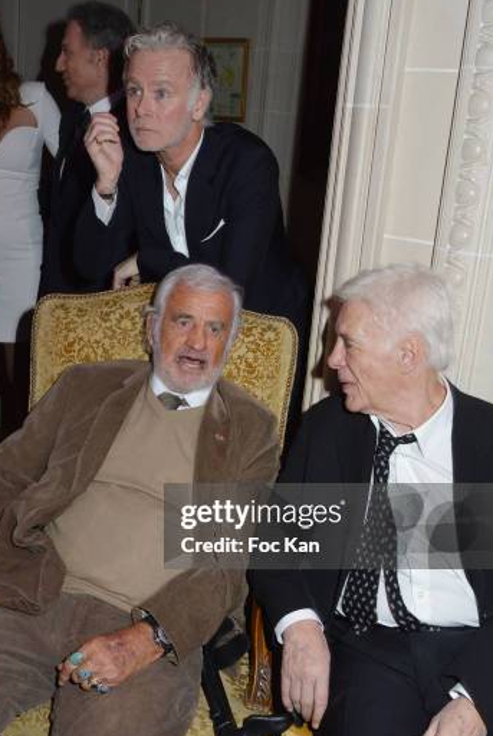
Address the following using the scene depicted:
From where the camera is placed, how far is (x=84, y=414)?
192 cm

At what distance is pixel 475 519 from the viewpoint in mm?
1677

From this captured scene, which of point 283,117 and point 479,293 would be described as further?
point 283,117

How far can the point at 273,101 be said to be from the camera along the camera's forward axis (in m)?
4.68

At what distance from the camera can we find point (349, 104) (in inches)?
76.5

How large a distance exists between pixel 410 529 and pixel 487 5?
1.13 metres

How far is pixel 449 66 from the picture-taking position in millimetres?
1855

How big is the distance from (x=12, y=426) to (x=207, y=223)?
2194 mm

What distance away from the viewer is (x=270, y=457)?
191 centimetres

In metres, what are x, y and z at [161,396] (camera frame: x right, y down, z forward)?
(-0.20, 0.07, 1.94)

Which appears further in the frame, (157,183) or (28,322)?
(28,322)

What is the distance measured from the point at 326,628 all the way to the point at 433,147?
3.67 feet

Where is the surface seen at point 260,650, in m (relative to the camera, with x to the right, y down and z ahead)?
(0.03, 0.61, 1.74)

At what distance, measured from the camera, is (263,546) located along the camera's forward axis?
1844 millimetres

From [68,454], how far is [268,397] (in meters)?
0.52

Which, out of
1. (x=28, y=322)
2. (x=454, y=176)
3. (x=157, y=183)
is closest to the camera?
(x=454, y=176)

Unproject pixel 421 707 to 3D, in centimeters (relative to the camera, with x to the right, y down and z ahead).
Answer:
(35, 67, 160)

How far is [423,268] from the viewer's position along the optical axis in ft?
5.77

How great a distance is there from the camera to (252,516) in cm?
186

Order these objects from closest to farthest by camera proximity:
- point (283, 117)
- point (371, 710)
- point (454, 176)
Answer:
point (371, 710) → point (454, 176) → point (283, 117)

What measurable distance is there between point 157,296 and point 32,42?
2.57 m

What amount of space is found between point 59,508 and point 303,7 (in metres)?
3.62
